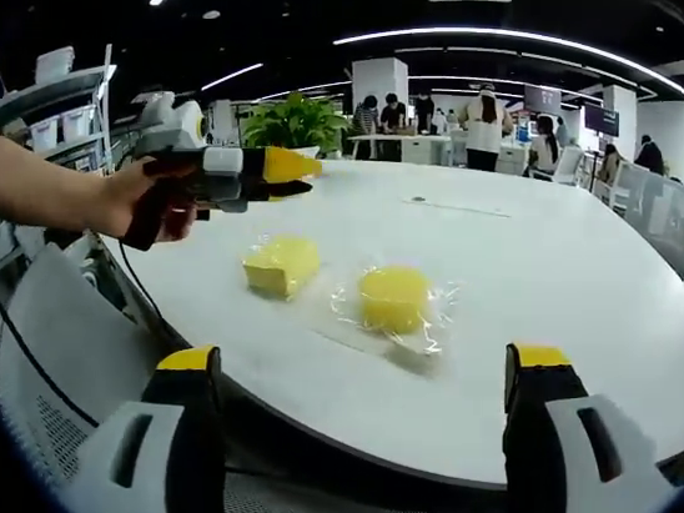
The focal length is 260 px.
Can you tell me if the soft yellow silicone block at pixel (x=393, y=293) is too wide for a gripper that opens to 10 centimeters?
[a] Yes
[b] No
=> [b]
As the camera sees it, how much left or right, up or down, and forward or back does the soft yellow silicone block at pixel (x=393, y=293) need to travel to get to the leafy green plant at pixel (x=296, y=122)?
[a] right: 24.1 centimeters; down: 40.6 centimeters; forward: 48.9 centimeters
[b] left: 24.1 centimeters; down: 40.6 centimeters; forward: 48.9 centimeters
[c] left: 24.1 centimeters; up: 40.6 centimeters; forward: 48.9 centimeters
[d] right: 24.1 centimeters; up: 40.6 centimeters; forward: 48.9 centimeters
=> [c]
